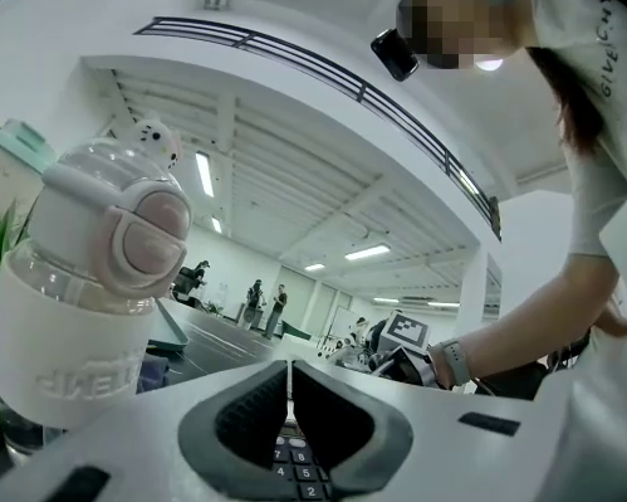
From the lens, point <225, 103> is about 5.0 ft away.
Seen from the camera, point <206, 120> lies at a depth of 6.1 ft.
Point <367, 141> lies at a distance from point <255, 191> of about 7.4 ft.
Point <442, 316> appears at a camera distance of 14.9 ft.
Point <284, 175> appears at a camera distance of 8.4 ft.
